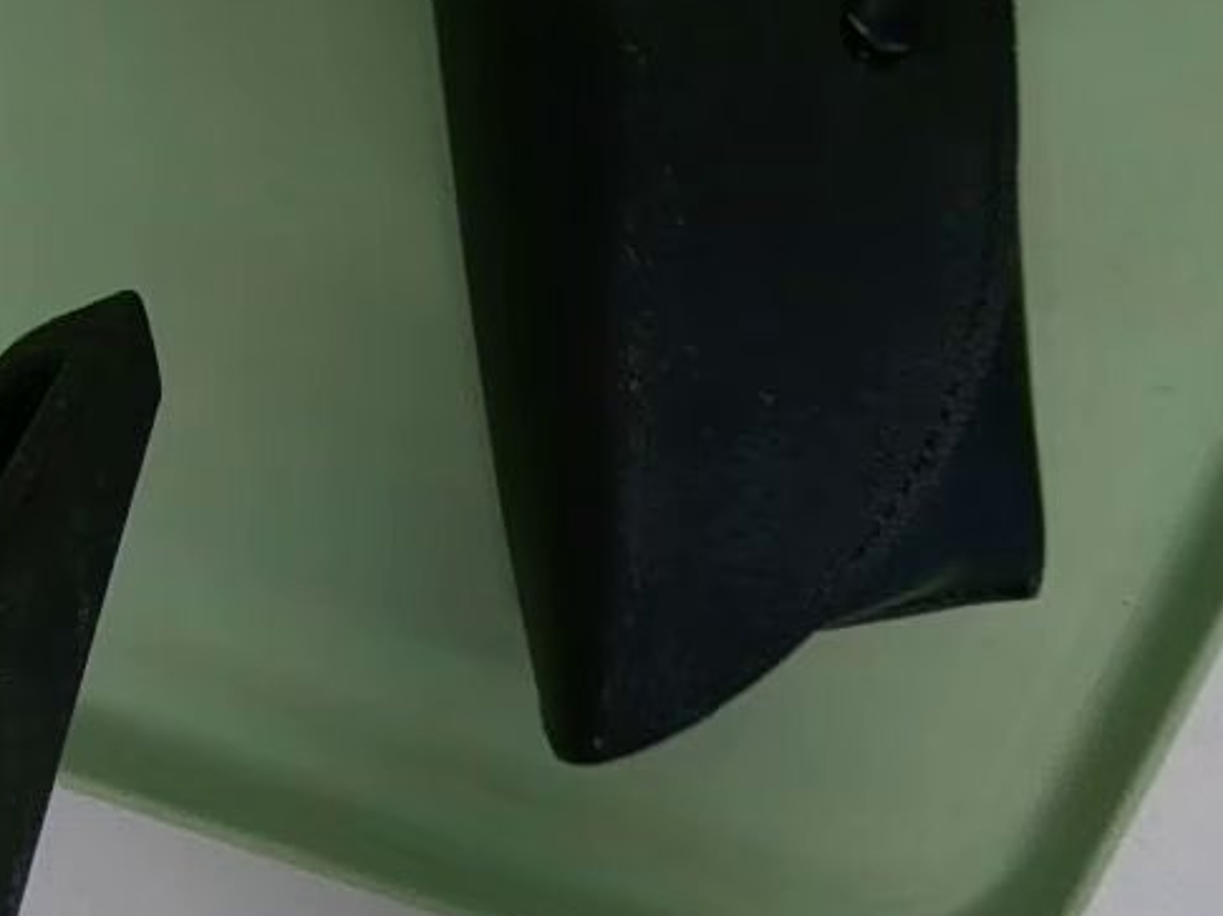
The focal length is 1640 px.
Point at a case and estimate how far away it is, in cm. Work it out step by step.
Pixel: (730, 79)
Edge pixels: (449, 133), (1016, 107)
Apparent size = √((1016 − 449)² + (133 − 107)²) = 568 px
Real size ≈ 6.8 cm
Depth = focal length × real size / apparent size = 1640 × 6.8 / 568 = 19.6 cm
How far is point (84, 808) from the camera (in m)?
0.251
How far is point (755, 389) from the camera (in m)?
0.194
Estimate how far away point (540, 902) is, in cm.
25.2
